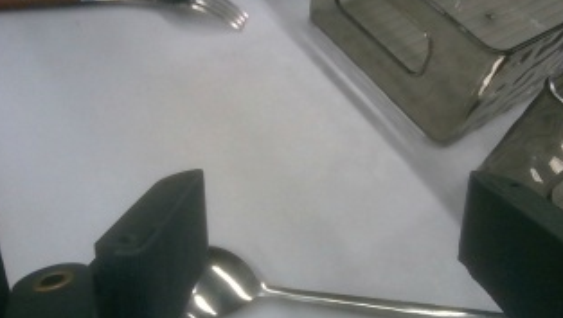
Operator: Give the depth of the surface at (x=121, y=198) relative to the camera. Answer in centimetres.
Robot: 21.7
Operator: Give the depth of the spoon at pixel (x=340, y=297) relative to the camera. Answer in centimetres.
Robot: 18.9
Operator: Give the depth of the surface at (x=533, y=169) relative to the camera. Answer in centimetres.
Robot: 18.3
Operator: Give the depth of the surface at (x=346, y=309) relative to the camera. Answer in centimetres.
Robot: 18.6
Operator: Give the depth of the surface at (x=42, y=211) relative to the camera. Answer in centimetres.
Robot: 21.2
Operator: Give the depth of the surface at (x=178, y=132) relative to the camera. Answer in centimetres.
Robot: 24.3
